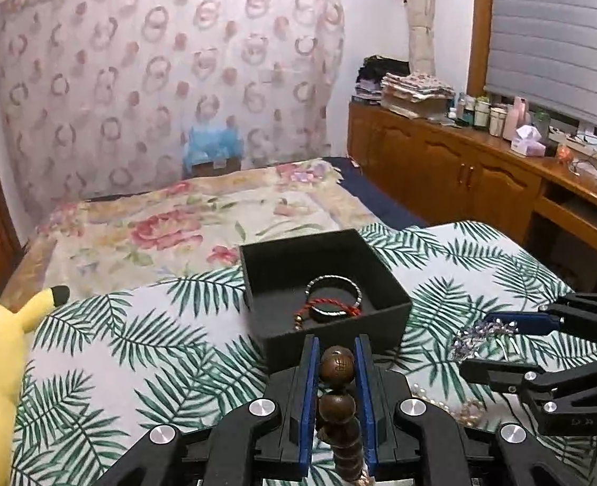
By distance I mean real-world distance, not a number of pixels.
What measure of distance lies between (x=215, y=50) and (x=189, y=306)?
1.921 metres

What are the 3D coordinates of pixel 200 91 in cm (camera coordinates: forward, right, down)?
(183.0, -63.5, -94.5)

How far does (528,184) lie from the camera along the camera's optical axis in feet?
3.521

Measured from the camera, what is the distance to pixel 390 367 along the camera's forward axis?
0.266 metres

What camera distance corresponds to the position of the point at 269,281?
0.349 meters

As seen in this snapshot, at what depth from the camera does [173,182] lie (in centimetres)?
202.4

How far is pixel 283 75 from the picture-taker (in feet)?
6.345

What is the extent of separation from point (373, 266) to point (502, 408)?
188mm

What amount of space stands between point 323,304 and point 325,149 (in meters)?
2.076

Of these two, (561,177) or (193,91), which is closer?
(561,177)

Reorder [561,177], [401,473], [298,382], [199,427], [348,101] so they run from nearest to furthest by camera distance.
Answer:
[401,473], [298,382], [199,427], [561,177], [348,101]

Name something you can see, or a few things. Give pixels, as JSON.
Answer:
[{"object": "wooden bead bracelet", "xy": [340, 412]}]

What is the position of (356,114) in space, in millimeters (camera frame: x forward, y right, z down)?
(2157, 394, -917)

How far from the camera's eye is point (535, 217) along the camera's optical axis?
3.609ft

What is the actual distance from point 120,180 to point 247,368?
2014 mm

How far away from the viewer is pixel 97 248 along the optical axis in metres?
0.987

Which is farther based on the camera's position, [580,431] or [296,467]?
[580,431]

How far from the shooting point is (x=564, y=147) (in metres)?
1.083
